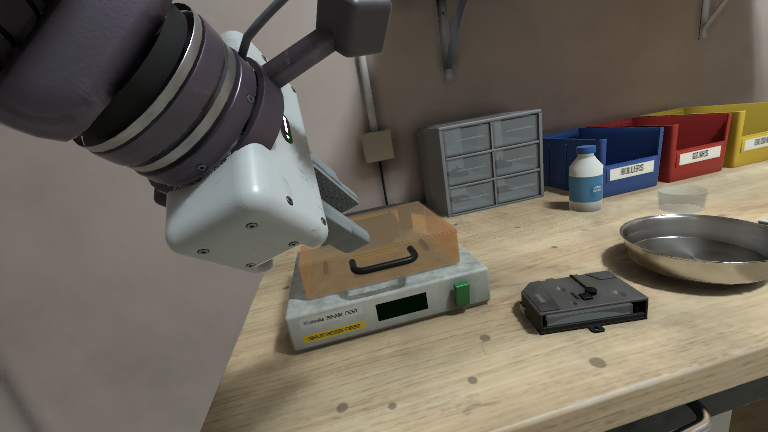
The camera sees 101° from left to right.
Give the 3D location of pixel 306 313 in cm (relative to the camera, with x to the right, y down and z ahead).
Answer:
(-8.5, 10.6, 35.0)

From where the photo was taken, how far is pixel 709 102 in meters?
0.966

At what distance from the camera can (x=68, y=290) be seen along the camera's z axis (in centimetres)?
76.3

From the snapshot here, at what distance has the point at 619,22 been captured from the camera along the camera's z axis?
0.851m

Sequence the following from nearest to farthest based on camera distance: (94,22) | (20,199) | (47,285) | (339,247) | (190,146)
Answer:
1. (94,22)
2. (190,146)
3. (339,247)
4. (20,199)
5. (47,285)

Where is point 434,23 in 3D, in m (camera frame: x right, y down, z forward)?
(0.121, -0.460, 0.766)

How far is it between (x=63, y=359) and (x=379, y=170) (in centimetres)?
92.2

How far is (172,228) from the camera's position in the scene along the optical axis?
0.120 meters

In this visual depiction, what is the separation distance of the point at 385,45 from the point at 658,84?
0.799 meters

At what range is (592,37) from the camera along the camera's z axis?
0.847 m

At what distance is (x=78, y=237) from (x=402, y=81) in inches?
33.09

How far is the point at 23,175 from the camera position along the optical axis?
2.260 feet

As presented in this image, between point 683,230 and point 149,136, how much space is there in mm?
598

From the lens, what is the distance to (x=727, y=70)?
950mm

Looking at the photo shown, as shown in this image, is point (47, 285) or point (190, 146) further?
point (47, 285)

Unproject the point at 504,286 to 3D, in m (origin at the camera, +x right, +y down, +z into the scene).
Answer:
(0.159, 0.093, 0.424)

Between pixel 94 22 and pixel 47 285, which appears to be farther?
pixel 47 285

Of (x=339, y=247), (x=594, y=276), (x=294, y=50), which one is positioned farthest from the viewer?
(x=594, y=276)

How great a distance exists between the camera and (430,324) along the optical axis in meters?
0.374

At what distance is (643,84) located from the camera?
91.0cm

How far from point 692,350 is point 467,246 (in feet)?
1.035

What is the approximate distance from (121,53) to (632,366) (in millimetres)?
384
